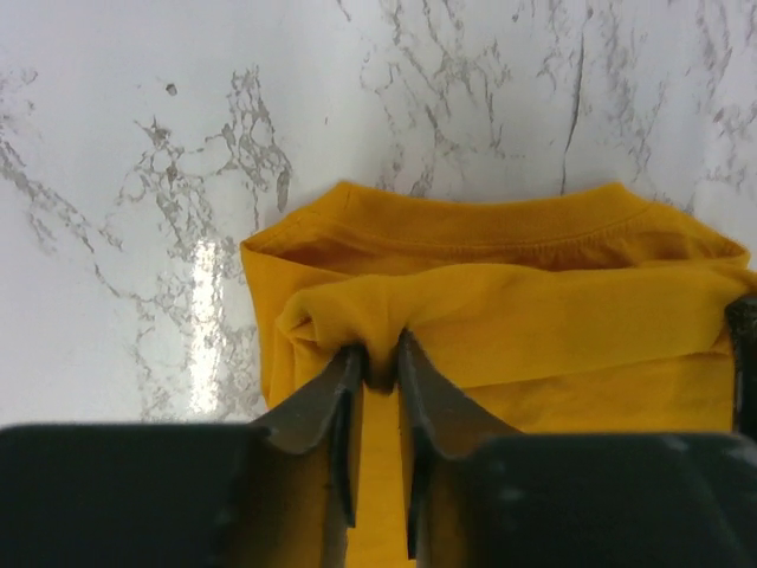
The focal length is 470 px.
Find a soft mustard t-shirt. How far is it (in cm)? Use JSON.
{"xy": [569, 310], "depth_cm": 19.7}
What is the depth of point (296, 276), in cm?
19.7
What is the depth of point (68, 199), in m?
0.198
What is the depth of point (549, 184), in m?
0.228
